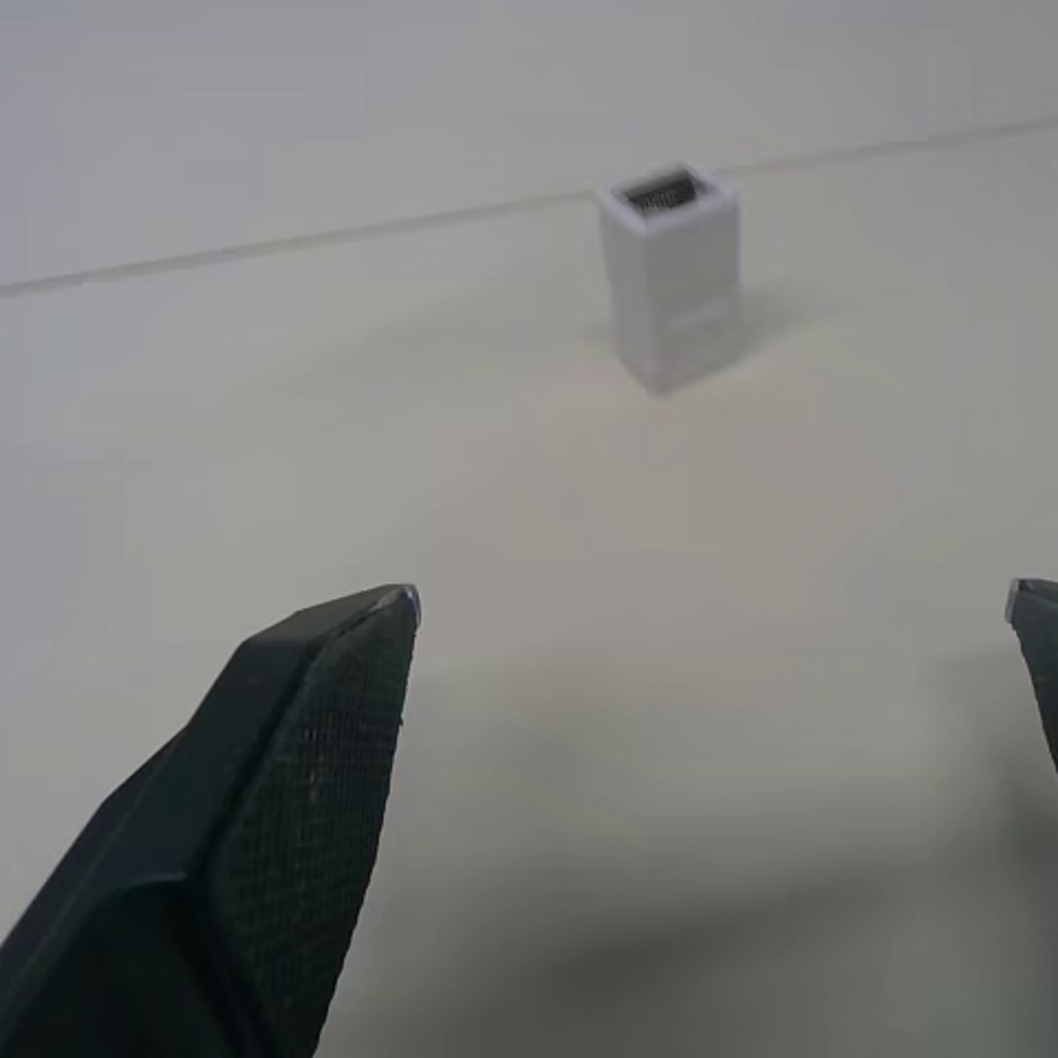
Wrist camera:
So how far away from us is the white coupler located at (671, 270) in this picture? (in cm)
15 cm
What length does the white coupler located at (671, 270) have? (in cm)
4 cm
